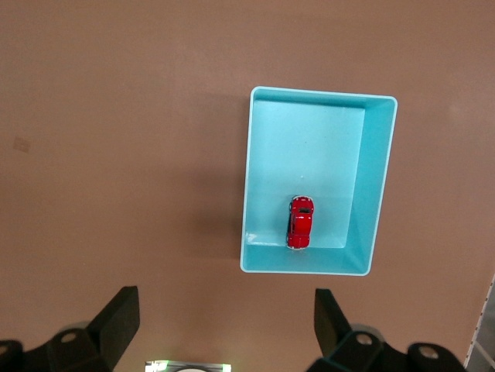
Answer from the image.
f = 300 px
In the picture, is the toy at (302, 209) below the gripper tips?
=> No.
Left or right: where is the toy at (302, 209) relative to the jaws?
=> right
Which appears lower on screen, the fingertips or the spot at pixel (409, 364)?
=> The spot at pixel (409, 364) is lower in the camera image.
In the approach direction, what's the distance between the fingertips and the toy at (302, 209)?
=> That'd be 41.7 centimetres.
